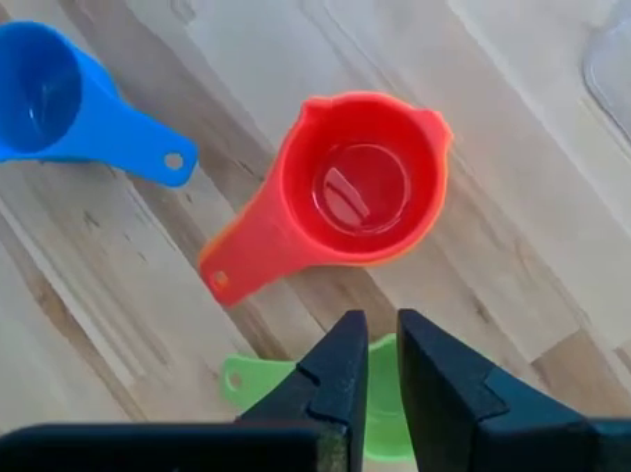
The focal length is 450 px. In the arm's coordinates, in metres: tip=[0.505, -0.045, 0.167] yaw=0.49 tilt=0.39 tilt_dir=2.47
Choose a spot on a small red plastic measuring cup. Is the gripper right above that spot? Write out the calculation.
Small red plastic measuring cup: at (343, 207)
Going straight down, the gripper lands at: (402, 282)
Offset right in the image: about -0.035 m
Offset up in the image: about 0.046 m
Image right, in the arm's axes = (cos(yaw), sin(yaw)) = (cos(0.49), sin(0.49)) = (0.882, 0.471)
Image up, in the arm's axes = (-sin(yaw), cos(yaw)) = (-0.471, 0.882)
Move = offset right * image right + offset up * image up = -0.035 * (0.882, 0.471) + 0.046 * (-0.471, 0.882) = (-0.053, 0.024) m
New position = tip + move = (0.505, -0.045) + (-0.053, 0.024) = (0.452, -0.021) m
Distance to move = sqrt((-0.053)^2 + 0.024^2) = 0.058 m
Lined up (within 0.02 m)? 0.058 >= 0.02, so no
